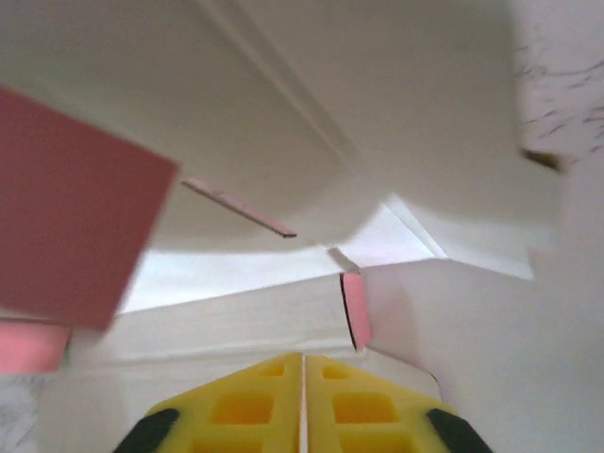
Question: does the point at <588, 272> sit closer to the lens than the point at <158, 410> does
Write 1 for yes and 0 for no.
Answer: 0

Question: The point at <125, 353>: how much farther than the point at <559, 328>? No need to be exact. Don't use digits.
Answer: Nine centimetres

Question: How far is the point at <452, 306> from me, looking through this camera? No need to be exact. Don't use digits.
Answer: Twelve centimetres

